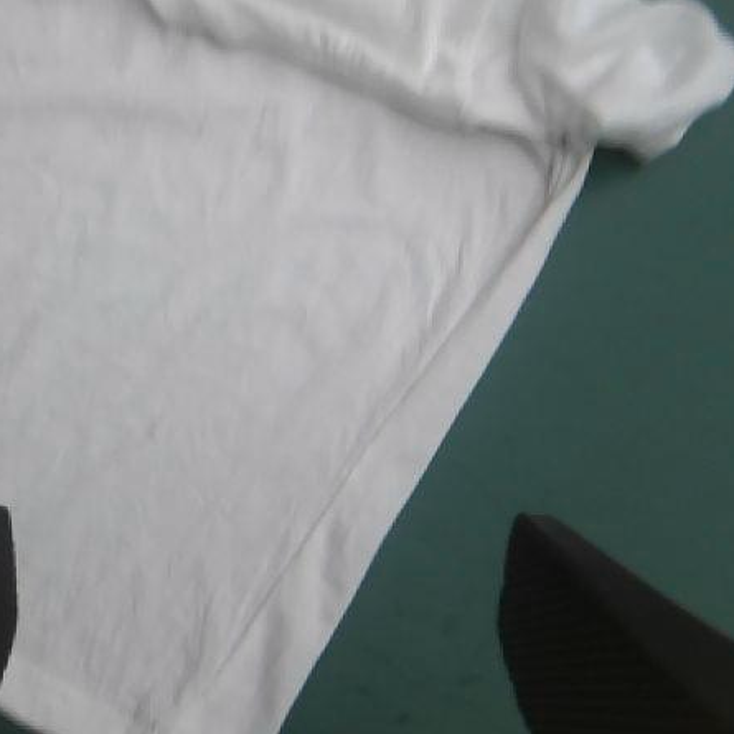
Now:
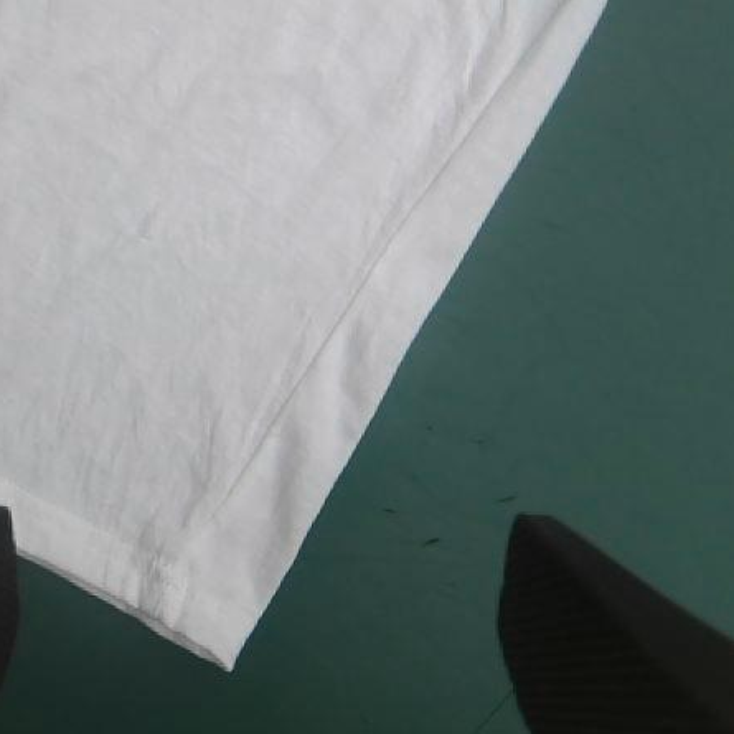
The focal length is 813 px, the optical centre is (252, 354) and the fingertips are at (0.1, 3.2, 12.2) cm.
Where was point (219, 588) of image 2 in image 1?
out of view
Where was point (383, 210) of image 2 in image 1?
[359, 422]
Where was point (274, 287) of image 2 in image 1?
[263, 485]
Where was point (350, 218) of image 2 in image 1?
[330, 428]
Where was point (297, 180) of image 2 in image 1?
[285, 395]
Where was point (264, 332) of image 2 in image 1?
[254, 525]
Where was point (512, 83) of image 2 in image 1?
[467, 322]
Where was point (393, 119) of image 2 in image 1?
[367, 347]
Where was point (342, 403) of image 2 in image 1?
[322, 590]
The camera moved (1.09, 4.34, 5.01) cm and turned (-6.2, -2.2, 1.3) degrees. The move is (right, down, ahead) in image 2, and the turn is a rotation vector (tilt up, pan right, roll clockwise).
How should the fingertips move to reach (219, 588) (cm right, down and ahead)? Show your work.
In image 1: out of view, so can't triangulate
Estimated depth ≈ 30.4 cm
Right of the camera = (x − centre x) × depth ÷ focal length = (219 − 252) × 30.4 ÷ 813 = -1.2 cm
Down from the camera = (y − centre y) × depth ÷ focal length = (588 − 354) × 30.4 ÷ 813 = 8.7 cm
From the fingertips = (right, down, depth) − fingertips = (-1.2, 8.7, 30.4) − (0.1, 3.2, 12.2) = (-1.3, 5.5, 18.2) cm
Between the fingers? no
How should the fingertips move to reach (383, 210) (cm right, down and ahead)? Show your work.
In image 1: (359, 422)
Lens distortion: small
Corrected for the turn = (359, 422) rotated by (6.2, 2.2, -1.3) degrees = (391, 331)
Disparity in y = 331 − 210 = 121 px
Pixels from centre = 331 − 354 = -23 px
Depth = (focal length × move down − pixels from centre × move ahead) ÷ disparity = (813 × 4.34 − (-23) × 5.01) ÷ 121 = (3528.42 − (-115.23)) ÷ 121 = 3643.65 ÷ 121 = 30.1 cm
Right of the camera = (x − centre x) × depth ÷ focal length = (383 − 252) × 30.1 ÷ 813 = 4.9 cm
Down from the camera = (y − centre y) × depth ÷ focal length = (210 − 354) × 30.1 ÷ 813 = -5.3 cm
From the fingertips = (right, down, depth) − fingertips = (4.9, -5.3, 30.1) − (0.1, 3.2, 12.2) = (4.8, -8.5, 17.9) cm
Between the fingers? no
